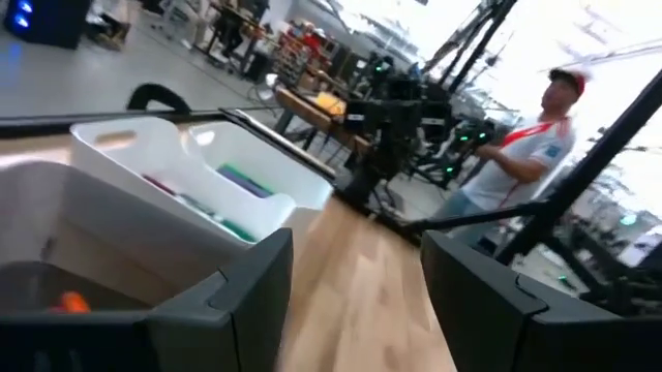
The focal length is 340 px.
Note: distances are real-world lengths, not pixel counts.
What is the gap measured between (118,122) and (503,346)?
0.381 meters

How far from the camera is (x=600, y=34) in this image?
3.458m

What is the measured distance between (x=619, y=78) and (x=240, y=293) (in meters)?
4.327

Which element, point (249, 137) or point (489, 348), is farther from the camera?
point (249, 137)

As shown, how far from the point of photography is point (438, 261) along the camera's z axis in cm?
9.4

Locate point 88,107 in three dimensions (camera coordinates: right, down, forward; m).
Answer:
(-1.607, -0.531, 2.178)

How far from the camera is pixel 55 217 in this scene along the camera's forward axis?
248mm

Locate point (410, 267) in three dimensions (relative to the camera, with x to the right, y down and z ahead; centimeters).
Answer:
(13.5, 13.7, 58.7)

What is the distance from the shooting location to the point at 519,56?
3.632m

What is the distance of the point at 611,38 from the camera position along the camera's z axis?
343.4 centimetres

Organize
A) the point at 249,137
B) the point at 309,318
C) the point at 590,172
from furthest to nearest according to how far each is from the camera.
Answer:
the point at 590,172, the point at 249,137, the point at 309,318

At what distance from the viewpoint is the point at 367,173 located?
0.762m

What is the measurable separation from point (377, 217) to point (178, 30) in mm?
4739

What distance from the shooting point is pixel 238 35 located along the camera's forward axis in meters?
4.293

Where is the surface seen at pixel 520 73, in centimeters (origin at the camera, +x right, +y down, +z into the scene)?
(206.5, -126.5, 365.7)

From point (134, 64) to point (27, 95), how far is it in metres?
1.436

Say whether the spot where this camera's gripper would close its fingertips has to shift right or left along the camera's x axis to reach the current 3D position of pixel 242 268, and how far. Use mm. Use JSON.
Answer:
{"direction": "left", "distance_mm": 30}

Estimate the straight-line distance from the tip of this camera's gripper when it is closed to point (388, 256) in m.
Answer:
0.482

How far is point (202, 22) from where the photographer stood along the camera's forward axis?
4294 mm

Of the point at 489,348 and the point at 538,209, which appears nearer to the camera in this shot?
the point at 489,348

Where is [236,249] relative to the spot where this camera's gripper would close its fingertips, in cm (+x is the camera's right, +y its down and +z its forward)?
(-8.8, 3.0, 16.1)

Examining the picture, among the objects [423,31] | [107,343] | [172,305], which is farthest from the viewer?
[423,31]

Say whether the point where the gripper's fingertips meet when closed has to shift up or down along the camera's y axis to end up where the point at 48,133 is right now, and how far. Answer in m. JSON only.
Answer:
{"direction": "up", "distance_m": 0.081}

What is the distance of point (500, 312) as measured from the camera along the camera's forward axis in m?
0.067

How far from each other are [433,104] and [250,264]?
1.736ft

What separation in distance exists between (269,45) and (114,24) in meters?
1.679

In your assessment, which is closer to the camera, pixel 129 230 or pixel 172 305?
pixel 172 305
